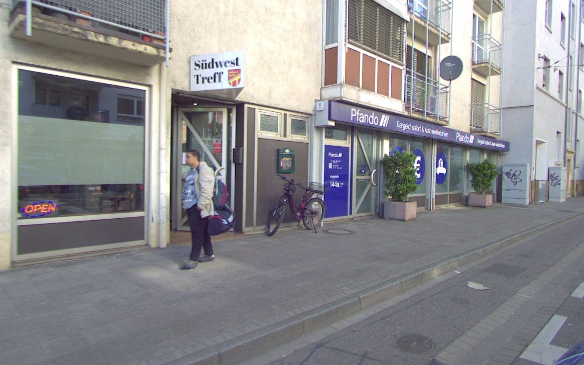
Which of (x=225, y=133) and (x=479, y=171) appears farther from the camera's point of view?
(x=479, y=171)

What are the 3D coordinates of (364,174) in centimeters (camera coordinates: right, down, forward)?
(203, -22, 1102)

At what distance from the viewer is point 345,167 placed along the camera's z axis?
10.2 meters

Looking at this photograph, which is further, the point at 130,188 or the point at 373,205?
the point at 373,205

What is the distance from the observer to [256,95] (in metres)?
7.65

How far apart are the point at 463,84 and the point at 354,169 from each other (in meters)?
8.38

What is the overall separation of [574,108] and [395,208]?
2205 centimetres

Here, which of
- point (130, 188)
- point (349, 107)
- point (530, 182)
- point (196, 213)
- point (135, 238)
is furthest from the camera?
point (530, 182)

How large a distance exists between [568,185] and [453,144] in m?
9.48

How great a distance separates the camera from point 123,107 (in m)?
7.95

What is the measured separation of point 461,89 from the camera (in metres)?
15.8

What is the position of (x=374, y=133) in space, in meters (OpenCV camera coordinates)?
(2.33, -1.37, 11.18)

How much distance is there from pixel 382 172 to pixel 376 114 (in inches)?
79.8

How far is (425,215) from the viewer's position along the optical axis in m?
11.9

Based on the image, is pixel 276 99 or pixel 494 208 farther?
pixel 494 208

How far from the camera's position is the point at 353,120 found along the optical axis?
935 cm

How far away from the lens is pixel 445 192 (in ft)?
49.5

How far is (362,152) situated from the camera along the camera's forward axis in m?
10.7

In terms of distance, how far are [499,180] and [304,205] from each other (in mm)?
15017

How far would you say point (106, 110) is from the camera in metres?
7.52

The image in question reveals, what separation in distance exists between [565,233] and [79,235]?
11335 millimetres

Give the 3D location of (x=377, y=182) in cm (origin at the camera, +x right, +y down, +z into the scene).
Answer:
(248, -2, 1144)

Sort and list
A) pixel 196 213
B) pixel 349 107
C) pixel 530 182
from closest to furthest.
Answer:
pixel 196 213
pixel 349 107
pixel 530 182
